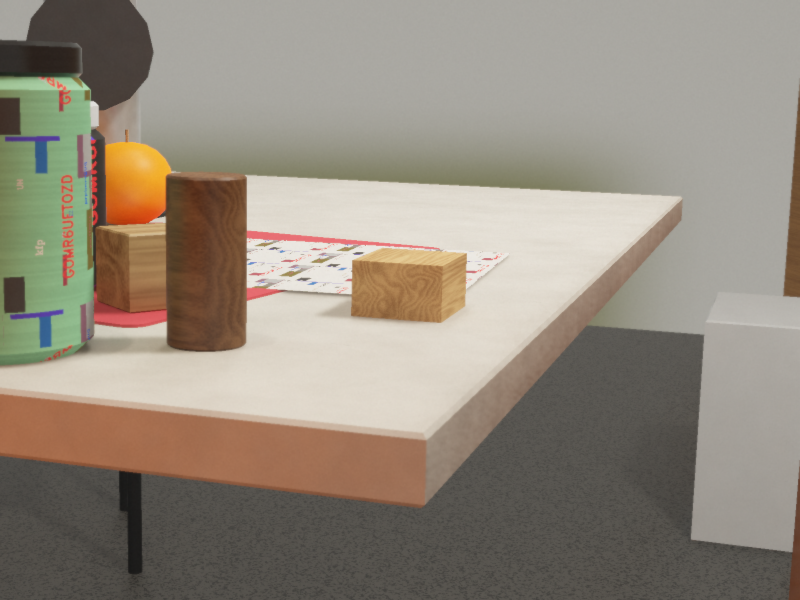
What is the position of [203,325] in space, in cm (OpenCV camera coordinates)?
(-8.9, 1.2, 58.5)

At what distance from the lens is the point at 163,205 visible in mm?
1026

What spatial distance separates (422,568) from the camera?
8.609 ft

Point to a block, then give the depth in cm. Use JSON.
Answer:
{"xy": [132, 267], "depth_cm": 66.2}

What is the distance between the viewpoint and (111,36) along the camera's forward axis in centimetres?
105.6

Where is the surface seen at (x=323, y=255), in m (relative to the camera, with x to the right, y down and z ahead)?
(-0.053, -0.031, 0.894)

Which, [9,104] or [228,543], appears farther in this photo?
[228,543]

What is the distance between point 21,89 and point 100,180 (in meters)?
0.184

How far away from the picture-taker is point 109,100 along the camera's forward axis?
1064 mm

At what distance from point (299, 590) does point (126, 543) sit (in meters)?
0.446

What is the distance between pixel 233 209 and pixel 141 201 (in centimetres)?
44.5

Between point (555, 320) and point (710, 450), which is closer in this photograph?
point (555, 320)

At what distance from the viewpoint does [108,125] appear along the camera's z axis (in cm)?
108.6

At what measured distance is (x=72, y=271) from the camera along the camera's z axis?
561mm

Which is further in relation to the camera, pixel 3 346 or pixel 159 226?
pixel 159 226

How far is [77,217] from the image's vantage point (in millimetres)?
562

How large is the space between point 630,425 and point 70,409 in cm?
335.7

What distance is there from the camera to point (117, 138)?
1093mm
